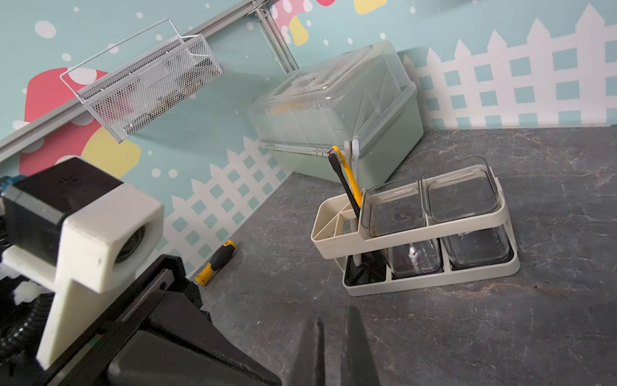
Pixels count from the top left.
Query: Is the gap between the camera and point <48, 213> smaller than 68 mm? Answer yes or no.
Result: no
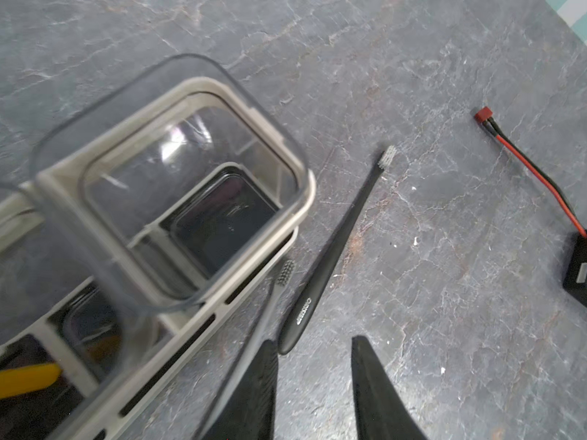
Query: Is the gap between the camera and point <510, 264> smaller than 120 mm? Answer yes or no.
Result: no
